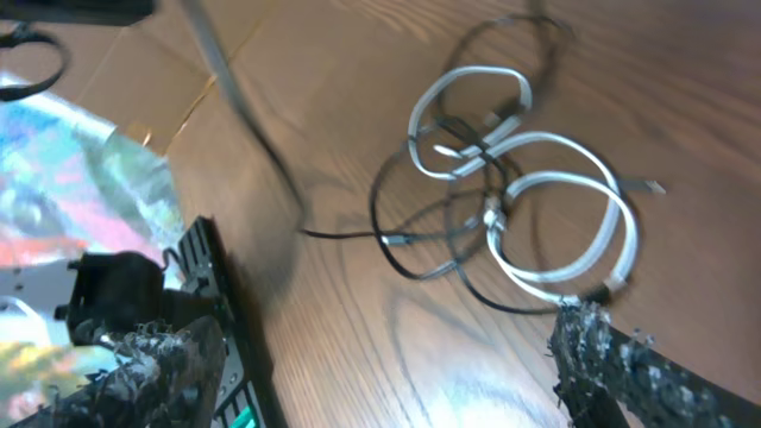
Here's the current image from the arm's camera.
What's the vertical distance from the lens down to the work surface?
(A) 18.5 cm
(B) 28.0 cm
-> B
